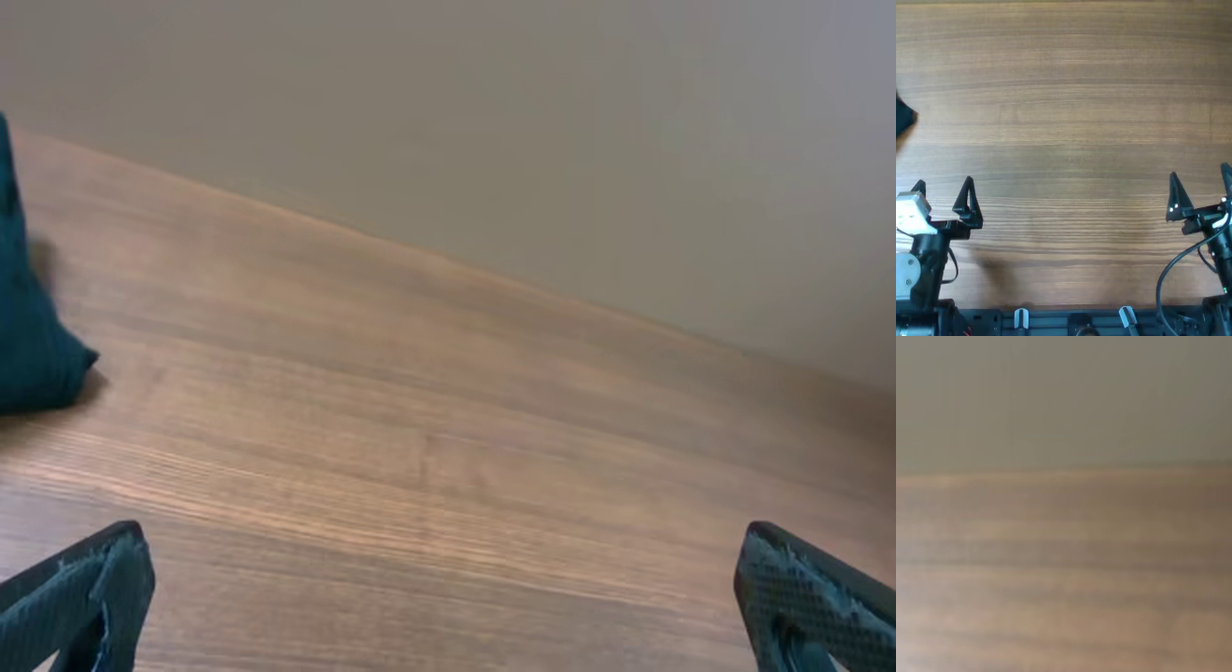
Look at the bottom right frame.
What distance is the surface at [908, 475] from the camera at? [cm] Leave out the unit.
72.5
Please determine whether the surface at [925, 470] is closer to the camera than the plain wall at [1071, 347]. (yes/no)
No.
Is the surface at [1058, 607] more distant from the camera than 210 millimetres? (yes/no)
Yes.
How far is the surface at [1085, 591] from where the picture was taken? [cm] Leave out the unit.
41.9
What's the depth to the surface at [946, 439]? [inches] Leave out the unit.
26.5
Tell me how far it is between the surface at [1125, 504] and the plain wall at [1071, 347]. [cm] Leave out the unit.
21.4
